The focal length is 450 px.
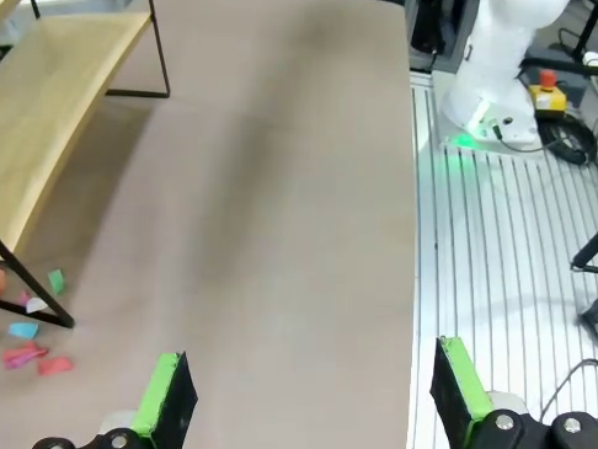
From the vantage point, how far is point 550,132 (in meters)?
0.89

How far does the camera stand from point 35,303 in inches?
19.00

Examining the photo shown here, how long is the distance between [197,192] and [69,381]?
11.63 inches

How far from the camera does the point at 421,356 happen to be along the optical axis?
0.63 meters

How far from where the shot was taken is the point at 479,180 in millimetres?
820

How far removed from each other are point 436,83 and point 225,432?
0.86 meters

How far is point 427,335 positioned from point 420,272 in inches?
4.28

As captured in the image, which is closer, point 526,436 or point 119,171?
point 526,436

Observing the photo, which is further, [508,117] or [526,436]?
[508,117]

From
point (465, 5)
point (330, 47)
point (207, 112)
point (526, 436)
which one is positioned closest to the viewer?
point (526, 436)

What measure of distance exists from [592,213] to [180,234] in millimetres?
802

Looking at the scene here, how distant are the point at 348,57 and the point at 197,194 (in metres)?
0.40

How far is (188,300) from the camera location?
505 millimetres

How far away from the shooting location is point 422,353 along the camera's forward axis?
63.4 cm

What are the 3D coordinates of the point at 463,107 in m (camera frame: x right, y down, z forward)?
(0.335, -0.236, 0.848)

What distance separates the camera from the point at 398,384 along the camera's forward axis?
0.46 meters

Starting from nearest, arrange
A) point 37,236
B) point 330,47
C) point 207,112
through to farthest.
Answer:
point 37,236, point 207,112, point 330,47

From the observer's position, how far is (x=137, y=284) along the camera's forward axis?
1.677 ft

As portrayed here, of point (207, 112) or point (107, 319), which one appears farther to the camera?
point (207, 112)

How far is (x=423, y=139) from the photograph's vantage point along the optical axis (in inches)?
34.11

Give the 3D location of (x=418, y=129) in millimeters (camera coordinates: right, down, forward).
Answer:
(247, -193, 882)

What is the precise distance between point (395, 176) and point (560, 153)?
1.696ft

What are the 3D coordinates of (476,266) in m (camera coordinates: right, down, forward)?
(0.301, 0.071, 0.716)
